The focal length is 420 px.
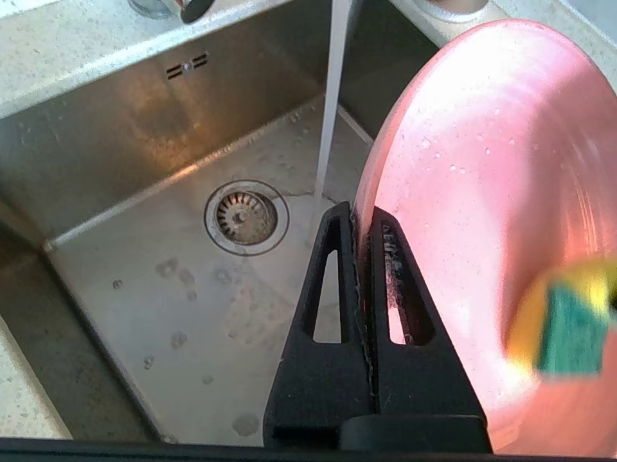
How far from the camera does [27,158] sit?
424mm

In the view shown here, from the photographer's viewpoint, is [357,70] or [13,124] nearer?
[13,124]

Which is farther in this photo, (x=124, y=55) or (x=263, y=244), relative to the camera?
(x=263, y=244)

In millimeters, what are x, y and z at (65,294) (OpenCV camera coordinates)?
(-292, 77, 505)

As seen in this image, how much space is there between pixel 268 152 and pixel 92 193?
250 millimetres

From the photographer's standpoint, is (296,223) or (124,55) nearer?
(124,55)

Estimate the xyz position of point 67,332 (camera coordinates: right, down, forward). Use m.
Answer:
(-0.247, 0.104, 0.430)

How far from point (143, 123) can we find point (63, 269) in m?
0.211

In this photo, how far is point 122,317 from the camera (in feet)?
1.684

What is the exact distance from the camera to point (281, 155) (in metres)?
0.642

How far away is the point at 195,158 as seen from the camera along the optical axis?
0.605 m

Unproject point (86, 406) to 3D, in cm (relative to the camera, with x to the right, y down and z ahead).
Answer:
(-18.0, 14.2, 33.9)

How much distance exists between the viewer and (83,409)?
0.327 meters

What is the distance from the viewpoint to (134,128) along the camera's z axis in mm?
485

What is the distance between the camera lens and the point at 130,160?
52.3cm

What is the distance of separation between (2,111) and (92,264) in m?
0.220

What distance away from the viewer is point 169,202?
1.924ft

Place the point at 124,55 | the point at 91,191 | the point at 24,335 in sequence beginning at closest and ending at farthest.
the point at 24,335, the point at 124,55, the point at 91,191

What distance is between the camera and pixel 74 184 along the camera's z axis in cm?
49.2

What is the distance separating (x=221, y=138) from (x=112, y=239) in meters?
0.203

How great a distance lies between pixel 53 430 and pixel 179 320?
25.4cm

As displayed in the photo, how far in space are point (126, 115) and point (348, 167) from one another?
1.055ft

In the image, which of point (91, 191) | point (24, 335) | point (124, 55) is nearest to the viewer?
point (24, 335)
